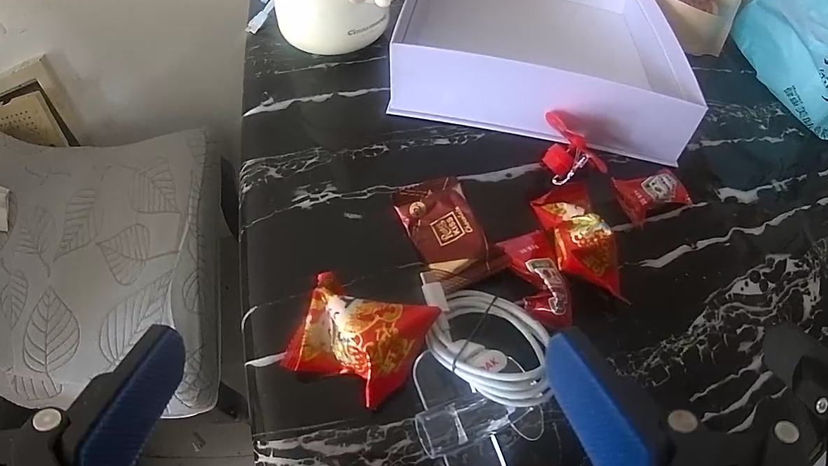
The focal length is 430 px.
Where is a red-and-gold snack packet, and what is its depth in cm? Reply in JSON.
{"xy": [372, 340], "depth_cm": 17.0}
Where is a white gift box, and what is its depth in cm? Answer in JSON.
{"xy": [528, 12], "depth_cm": 37.1}
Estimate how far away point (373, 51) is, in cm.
34.3
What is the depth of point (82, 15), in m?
0.555
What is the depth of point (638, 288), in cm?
20.8
